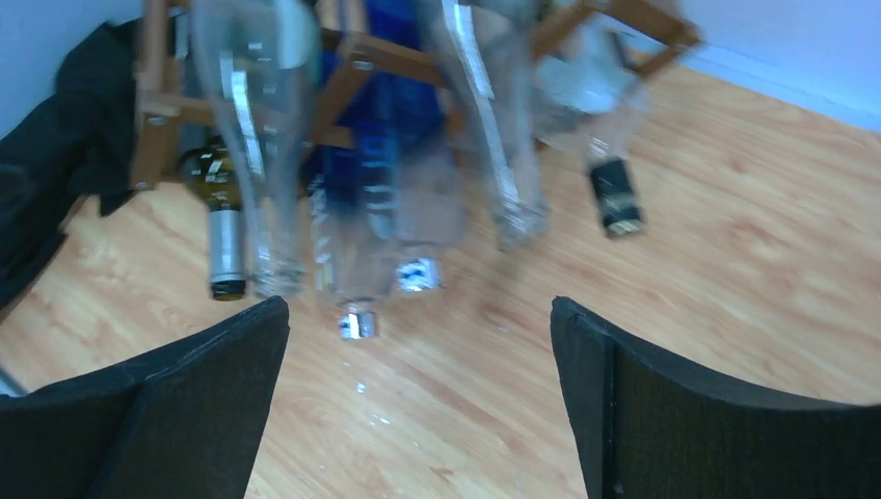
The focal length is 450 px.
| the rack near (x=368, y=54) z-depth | 11.2 inches |
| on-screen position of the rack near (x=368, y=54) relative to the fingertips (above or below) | Above |
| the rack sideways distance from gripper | Left by 1.5 inches |
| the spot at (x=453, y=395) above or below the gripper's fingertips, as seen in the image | Below |
